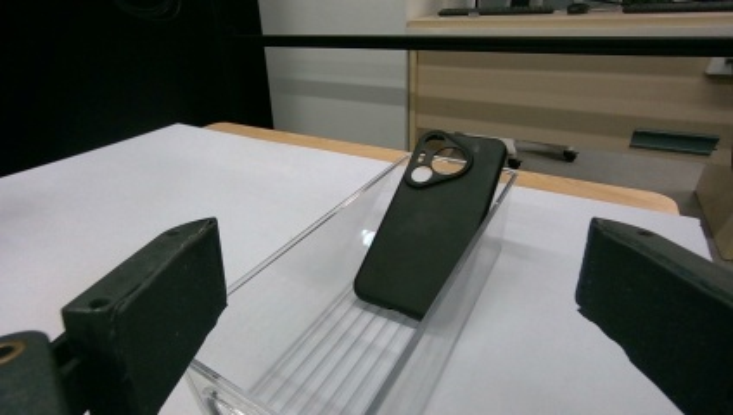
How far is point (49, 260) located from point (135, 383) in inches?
15.17

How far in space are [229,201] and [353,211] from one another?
8.66 inches

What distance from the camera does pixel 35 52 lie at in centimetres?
114.9

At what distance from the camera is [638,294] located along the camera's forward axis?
7.4cm

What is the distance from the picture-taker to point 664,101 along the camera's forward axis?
114.7 centimetres

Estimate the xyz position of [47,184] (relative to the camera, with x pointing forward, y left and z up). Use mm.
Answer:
(500, 426, 33)

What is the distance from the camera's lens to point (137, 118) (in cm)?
142.7

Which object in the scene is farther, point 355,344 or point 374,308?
point 374,308

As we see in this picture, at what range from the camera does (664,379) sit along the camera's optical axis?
7.0 centimetres

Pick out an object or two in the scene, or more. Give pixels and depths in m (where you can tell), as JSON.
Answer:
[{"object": "black phone case", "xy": [431, 223], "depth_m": 0.285}, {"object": "clear tray", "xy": [286, 251]}]

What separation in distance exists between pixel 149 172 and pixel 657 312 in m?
0.581

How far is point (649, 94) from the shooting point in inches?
45.58

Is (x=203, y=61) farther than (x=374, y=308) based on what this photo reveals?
Yes

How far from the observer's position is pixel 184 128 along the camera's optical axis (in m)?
0.701

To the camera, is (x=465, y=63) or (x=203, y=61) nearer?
(x=465, y=63)

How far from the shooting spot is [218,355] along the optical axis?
19.2 cm

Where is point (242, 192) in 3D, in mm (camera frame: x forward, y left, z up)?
(454, 147, 19)

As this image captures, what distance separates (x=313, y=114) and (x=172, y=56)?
0.647 m
